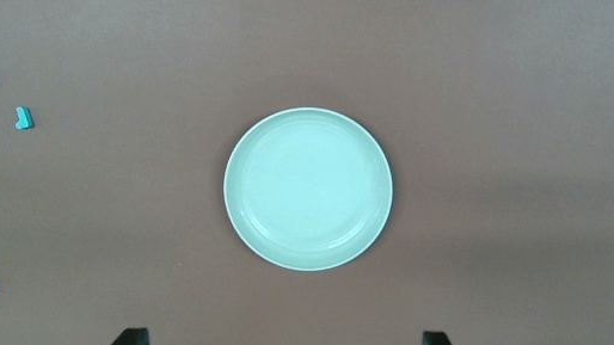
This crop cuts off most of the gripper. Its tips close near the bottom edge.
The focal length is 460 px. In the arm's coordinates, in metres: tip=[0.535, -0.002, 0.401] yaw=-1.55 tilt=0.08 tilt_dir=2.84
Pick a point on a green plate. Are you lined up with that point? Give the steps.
Green plate: pixel (308, 177)
Spot straight below the gripper: (316, 160)
Offset right in the picture: about -0.009 m
Offset up in the picture: about -0.021 m
Picture right, in the arm's axes = (cos(yaw), sin(yaw)) = (cos(-1.55), sin(-1.55)) = (0.021, -1.000)
Picture up, in the arm's axes = (-sin(yaw), cos(yaw)) = (1.000, 0.021)
Move = offset right * picture right + offset up * picture up = -0.009 * (0.021, -1.000) + (-0.021) * (1.000, 0.021) = (-0.021, 0.009) m
Target = tip + move = (0.535, -0.002) + (-0.021, 0.009) = (0.514, 0.007) m
Length of the move = sqrt((-0.021)^2 + 0.009^2) = 0.023 m
Lined up (within 0.02 m)? 0.023 >= 0.02, so no
